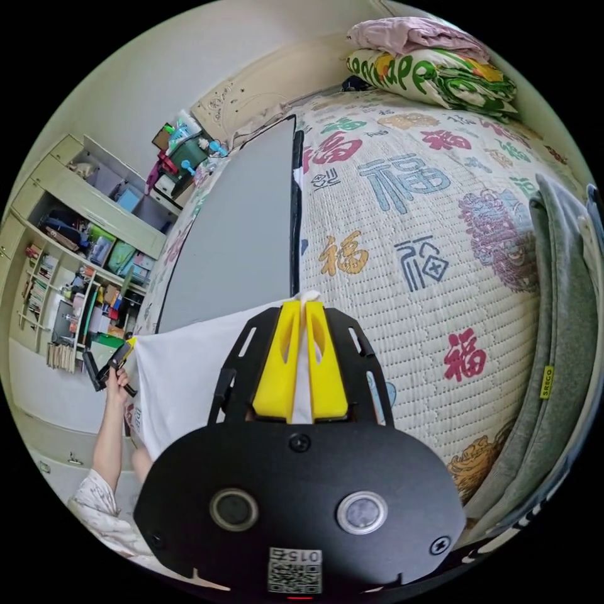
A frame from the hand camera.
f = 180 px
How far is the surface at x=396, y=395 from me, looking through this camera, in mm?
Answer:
202
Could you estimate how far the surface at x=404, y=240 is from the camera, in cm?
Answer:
26.1
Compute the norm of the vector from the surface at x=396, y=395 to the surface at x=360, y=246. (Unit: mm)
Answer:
245
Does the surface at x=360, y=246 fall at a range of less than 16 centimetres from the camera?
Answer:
No
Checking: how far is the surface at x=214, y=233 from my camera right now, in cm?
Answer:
55.1
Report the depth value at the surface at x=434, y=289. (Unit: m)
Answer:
0.220
